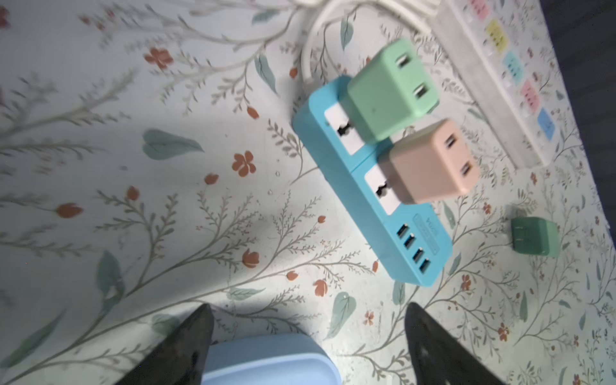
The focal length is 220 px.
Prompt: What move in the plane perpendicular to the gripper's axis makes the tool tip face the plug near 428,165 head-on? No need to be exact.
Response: 7 cm right, 4 cm up.

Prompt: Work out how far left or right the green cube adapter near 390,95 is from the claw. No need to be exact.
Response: 5 cm right.

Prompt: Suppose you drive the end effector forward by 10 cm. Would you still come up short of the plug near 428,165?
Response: No.

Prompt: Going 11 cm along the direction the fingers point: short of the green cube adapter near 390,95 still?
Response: No.

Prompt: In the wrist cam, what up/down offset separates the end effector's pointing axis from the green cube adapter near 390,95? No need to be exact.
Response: 8 cm up.

